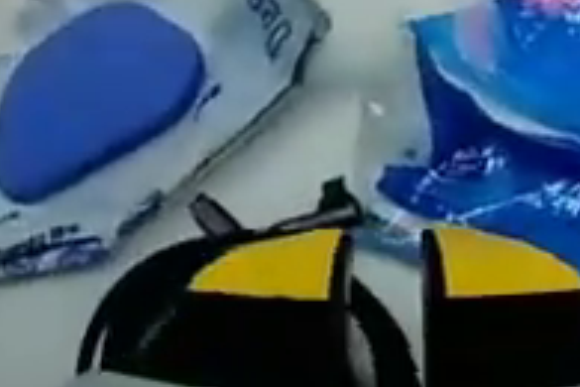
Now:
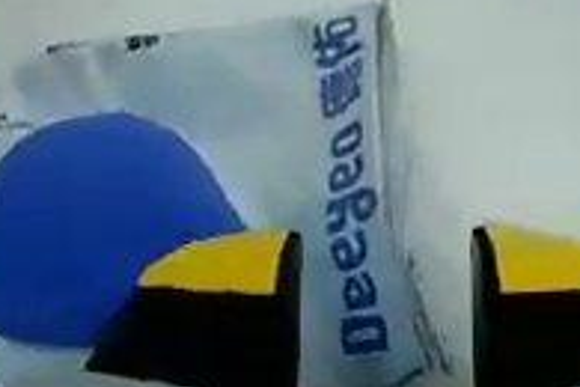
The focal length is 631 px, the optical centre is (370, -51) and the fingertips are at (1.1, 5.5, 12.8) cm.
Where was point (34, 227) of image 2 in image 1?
[48, 108]
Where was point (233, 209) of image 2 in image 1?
[193, 39]
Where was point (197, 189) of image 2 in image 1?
[165, 33]
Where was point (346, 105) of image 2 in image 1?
out of view
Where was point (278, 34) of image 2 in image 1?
out of view
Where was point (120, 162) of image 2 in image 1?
[103, 35]
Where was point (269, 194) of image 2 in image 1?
[213, 20]
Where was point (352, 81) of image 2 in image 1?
out of view
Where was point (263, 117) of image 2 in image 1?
out of view
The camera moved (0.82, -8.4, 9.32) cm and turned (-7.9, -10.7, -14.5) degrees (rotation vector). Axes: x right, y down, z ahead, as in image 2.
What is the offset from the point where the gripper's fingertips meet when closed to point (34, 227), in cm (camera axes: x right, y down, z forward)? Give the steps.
Same point in image 1: (48, 108)
Lens distortion: too large to triangulate
Depth by eye ≈ 15.9 cm
Right of the camera ≈ -10.3 cm
Down from the camera ≈ 8.5 cm
Offset = (right, down, depth) - fingertips = (-10.3, 8.5, 15.9) - (1.1, 5.5, 12.8) = (-11.4, 3.0, 3.1) cm
Would closing now pinch that exact spot? no
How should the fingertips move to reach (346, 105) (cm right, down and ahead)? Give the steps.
Same point in image 1: out of view, so can't triangulate
Depth by eye ≈ 15.1 cm
Right of the camera = (x - centre x) * depth / focal length = (346 - 370) * 15.1 / 631 = -0.6 cm
Down from the camera = (y - centre y) * depth / focal length = (105 - (-51)) * 15.1 / 631 = 3.7 cm
Offset = (right, down, depth) - fingertips = (-0.6, 3.7, 15.1) - (1.1, 5.5, 12.8) = (-1.7, -1.8, 2.3) cm
Would closing now pinch that exact spot? no
